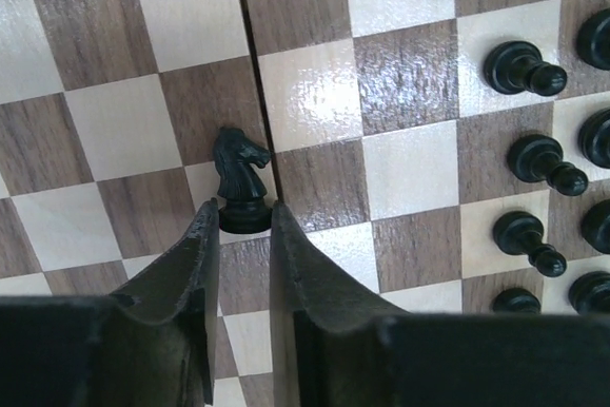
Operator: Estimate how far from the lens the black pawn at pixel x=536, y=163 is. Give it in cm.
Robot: Close to 13.8 cm.
